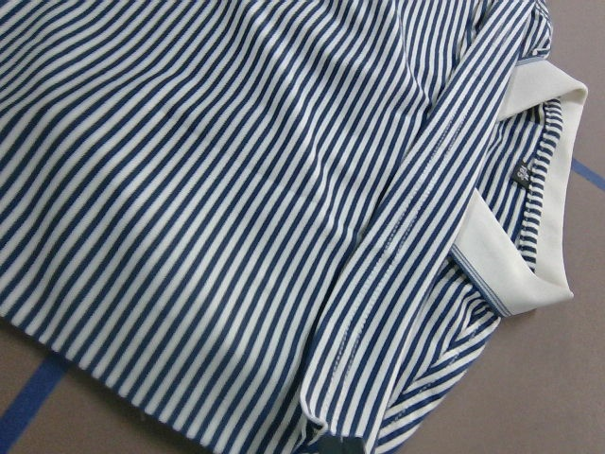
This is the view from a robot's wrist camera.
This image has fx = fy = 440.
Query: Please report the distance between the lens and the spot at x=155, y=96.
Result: 21.7 centimeters.
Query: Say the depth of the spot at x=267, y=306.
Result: 20.1 centimeters.
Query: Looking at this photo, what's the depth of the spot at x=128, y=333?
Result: 18.2 centimeters.
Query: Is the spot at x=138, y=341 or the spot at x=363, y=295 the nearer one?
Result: The spot at x=138, y=341.
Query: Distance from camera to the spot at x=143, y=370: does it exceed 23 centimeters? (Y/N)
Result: N.
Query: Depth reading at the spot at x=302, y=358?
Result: 19.8 centimeters.
